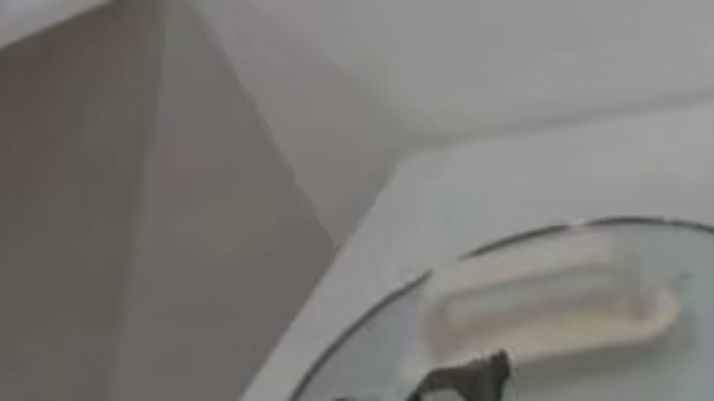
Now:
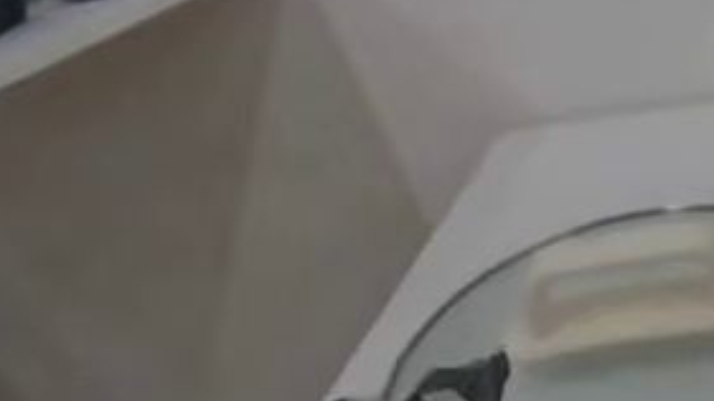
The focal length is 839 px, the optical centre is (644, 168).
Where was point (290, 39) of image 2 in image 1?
[176, 64]
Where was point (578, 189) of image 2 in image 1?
[483, 207]
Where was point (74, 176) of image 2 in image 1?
out of view
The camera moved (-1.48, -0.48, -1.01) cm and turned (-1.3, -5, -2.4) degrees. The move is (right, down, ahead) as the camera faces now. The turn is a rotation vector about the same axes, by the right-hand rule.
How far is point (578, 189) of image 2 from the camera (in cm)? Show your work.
In image 1: (483, 207)
Lens distortion: small
Corrected for the turn = (483, 207) rotated by (1.3, 5, 2.4) degrees = (557, 182)
Parallax in x = 557 − 578 = -21 px
Pixels from centre = 557 − 644 = -87 px
Depth = (focal length × move right − pixels from centre × move ahead) ÷ parallax = (839 × (-1.48) − (-87) × (-1.01)) ÷ (-21) = (-1241.72 − 87.87) ÷ (-21) = -1329.59 ÷ (-21) = 63.3 cm
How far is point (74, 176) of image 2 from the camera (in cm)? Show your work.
In image 1: out of view, so can't triangulate
Depth ≈ 88.9 cm
